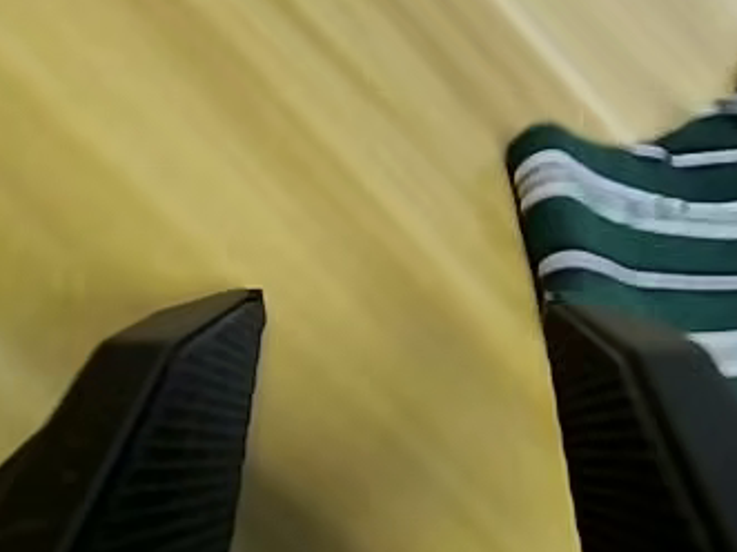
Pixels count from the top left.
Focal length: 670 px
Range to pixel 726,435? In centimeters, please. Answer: 6.1 centimeters
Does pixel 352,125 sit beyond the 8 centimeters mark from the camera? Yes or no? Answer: yes
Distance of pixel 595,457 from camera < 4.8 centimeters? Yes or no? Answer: no
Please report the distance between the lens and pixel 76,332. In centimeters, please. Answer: 9.2 centimeters
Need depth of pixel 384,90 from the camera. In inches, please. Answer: 5.6 inches
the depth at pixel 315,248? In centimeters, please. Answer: 11.7 centimeters
